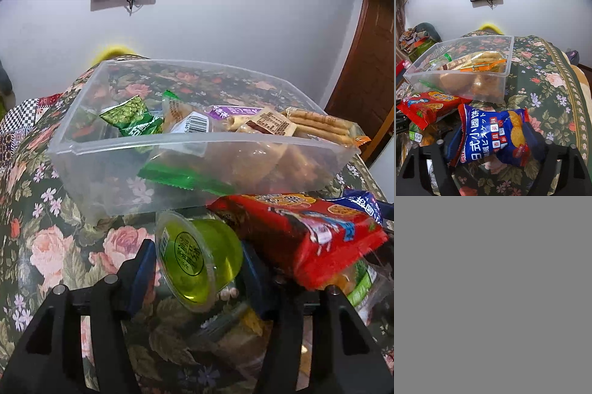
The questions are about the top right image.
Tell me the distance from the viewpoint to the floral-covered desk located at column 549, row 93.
around 17 cm
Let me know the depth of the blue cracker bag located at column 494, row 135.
around 9 cm
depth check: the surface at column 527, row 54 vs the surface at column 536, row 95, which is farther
the surface at column 527, row 54
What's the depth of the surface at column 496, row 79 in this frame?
around 11 cm
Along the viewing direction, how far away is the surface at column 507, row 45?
around 21 cm
